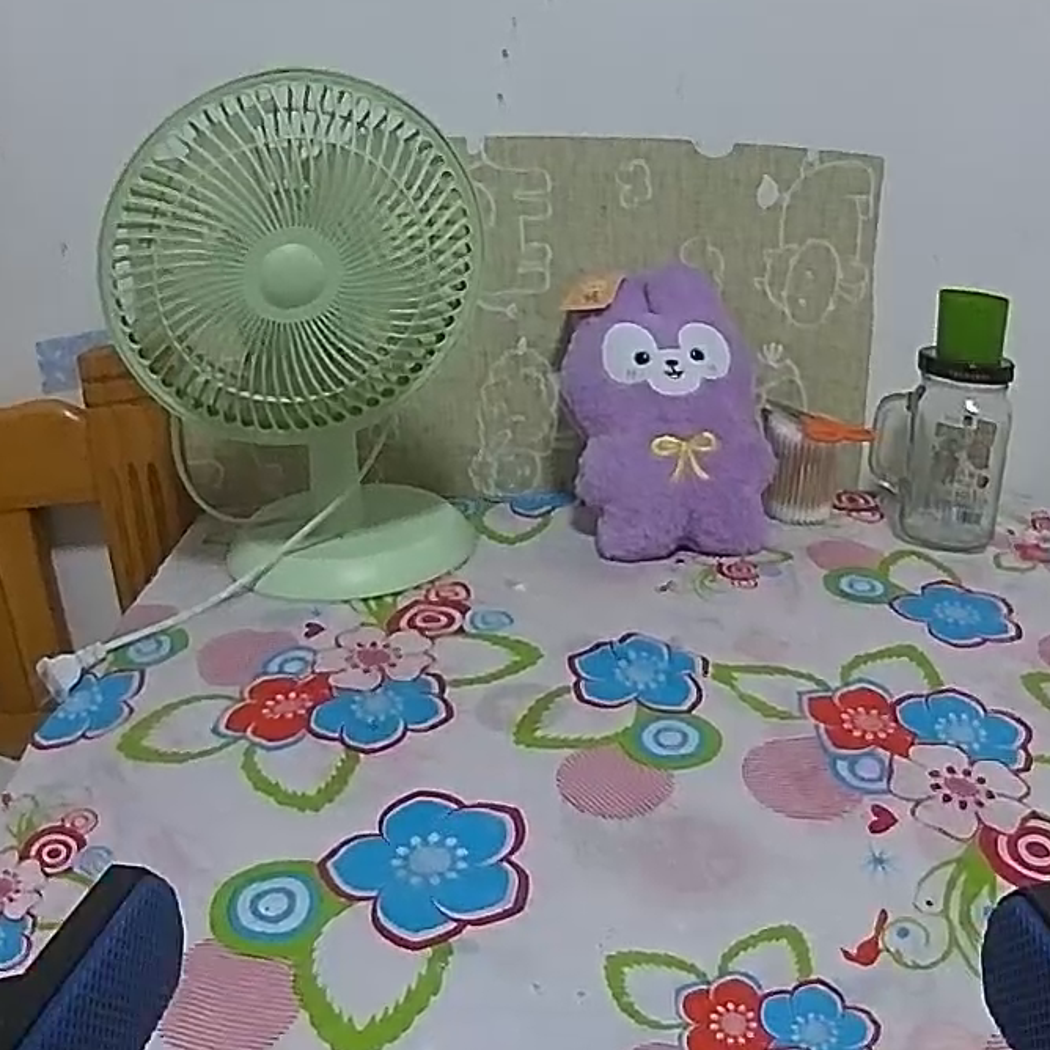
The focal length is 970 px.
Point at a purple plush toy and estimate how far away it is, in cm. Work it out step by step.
Location: (675, 469)
Opposite edges: (582, 427), (755, 402)
Size in pixels = sqrt((755 - 582)^2 + (427 - 402)^2) = 175 px
Physical size ≈ 12.2 cm
Depth = focal length * physical size / size in pixels = 970 * 12.2 / 175 = 67.6 cm
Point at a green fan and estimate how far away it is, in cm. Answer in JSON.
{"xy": [291, 234], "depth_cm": 46.5}
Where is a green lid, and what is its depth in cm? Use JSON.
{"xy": [972, 319], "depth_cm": 61.4}
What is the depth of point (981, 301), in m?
0.61
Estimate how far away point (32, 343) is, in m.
0.68
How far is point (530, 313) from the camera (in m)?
0.72
